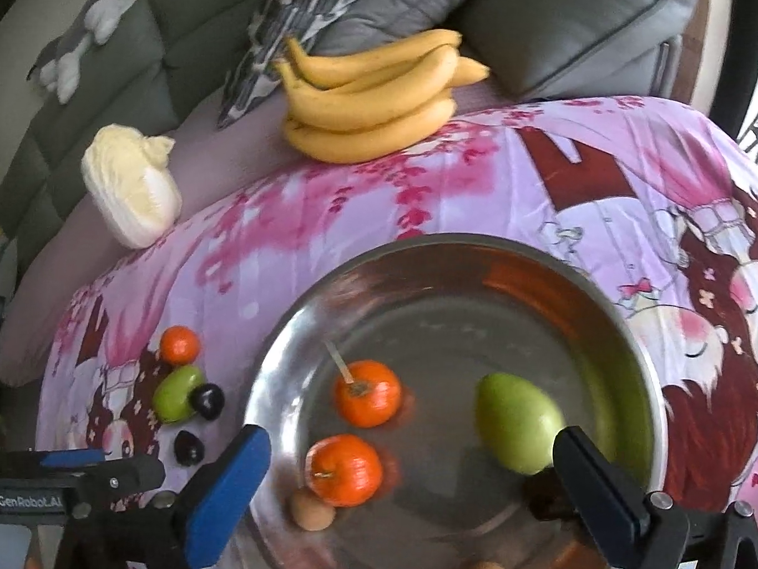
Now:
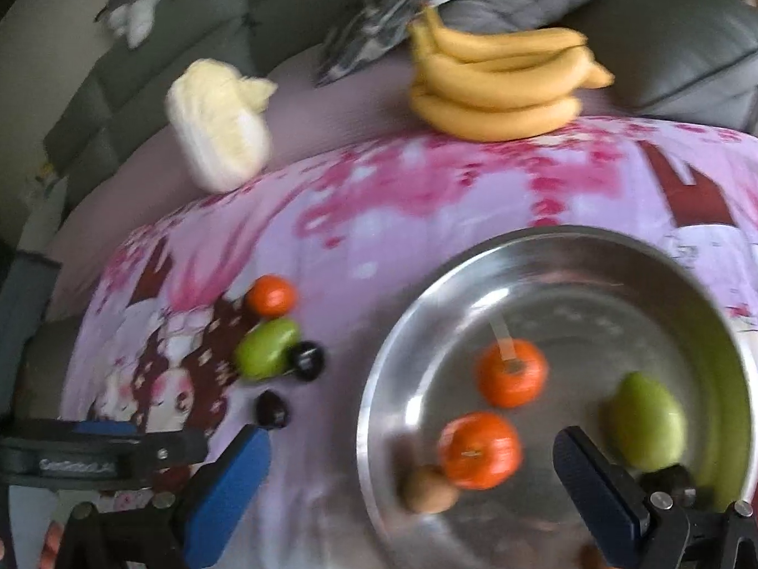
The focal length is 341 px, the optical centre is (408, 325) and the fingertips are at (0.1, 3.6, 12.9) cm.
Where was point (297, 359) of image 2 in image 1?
[200, 400]
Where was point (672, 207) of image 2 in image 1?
[551, 191]
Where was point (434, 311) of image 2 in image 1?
[298, 343]
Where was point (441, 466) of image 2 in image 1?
[311, 487]
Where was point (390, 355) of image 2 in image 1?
[262, 390]
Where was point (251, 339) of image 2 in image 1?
[163, 387]
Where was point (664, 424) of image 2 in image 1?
[533, 425]
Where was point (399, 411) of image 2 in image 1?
[277, 441]
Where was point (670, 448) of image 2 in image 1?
[544, 449]
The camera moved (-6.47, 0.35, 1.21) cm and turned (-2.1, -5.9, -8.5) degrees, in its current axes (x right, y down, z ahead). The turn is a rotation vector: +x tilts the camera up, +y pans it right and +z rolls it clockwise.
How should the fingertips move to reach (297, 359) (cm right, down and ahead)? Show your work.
Match in image 1: (200, 400)
Lens distortion: too large to triangulate
Estimated depth ≈ 21.7 cm
Right of the camera ≈ -7.4 cm
Down from the camera ≈ 2.2 cm
From the fingertips = (right, down, depth) − fingertips = (-7.4, 2.2, 21.7) − (0.1, 3.6, 12.9) = (-7.5, -1.4, 8.8) cm
Between the fingers? no
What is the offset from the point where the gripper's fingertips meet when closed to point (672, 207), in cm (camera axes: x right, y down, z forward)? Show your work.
Match in image 1: (551, 191)
Lens distortion: too large to triangulate
Estimated depth ≈ 20.4 cm
Right of the camera ≈ 21.6 cm
Down from the camera ≈ -9.7 cm
From the fingertips = (right, down, depth) − fingertips = (21.6, -9.7, 20.4) − (0.1, 3.6, 12.9) = (21.5, -13.3, 7.5) cm
Between the fingers? no
